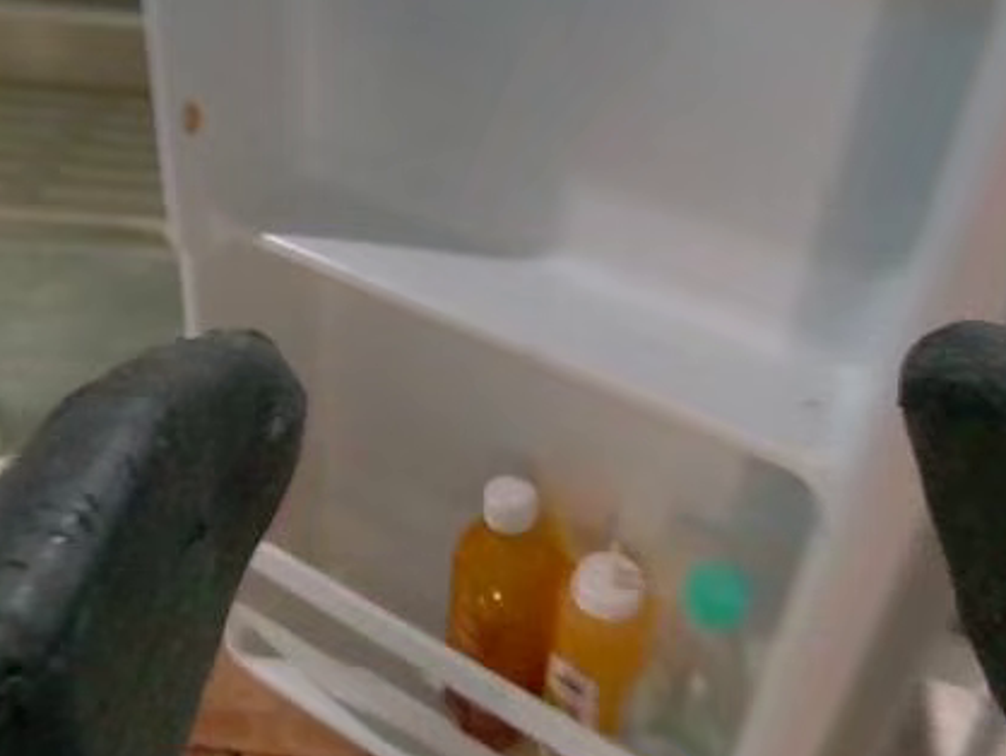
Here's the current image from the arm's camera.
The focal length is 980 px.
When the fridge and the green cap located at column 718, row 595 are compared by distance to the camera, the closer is the fridge.
